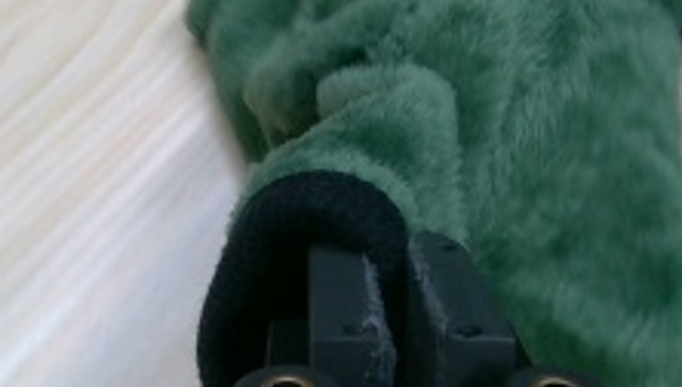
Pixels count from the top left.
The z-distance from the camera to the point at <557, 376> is 2.9 in.
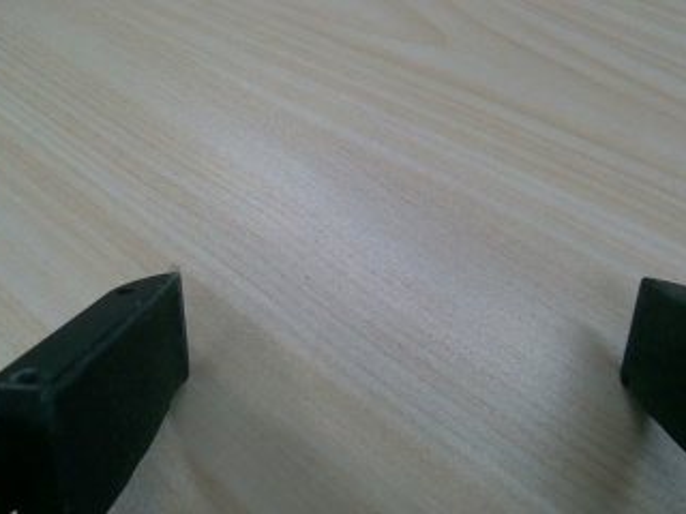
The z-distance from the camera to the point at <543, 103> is 5.2 in.
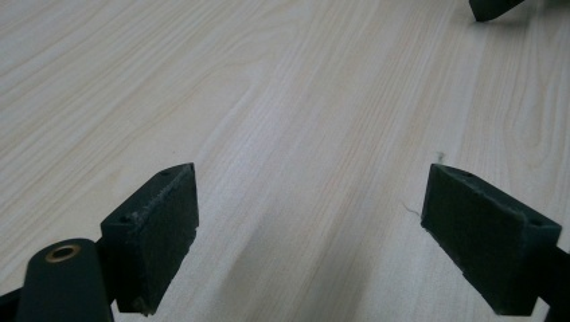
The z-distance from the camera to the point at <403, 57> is 7.7 in.
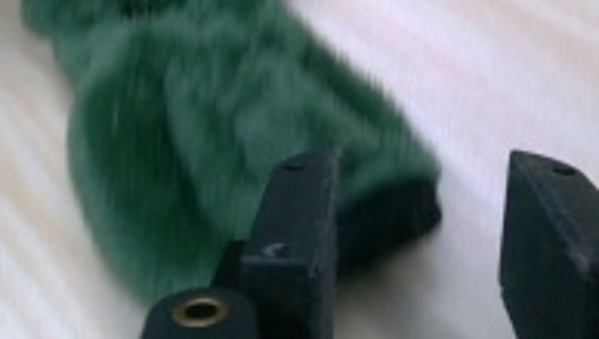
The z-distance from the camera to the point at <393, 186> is 4.6 in.
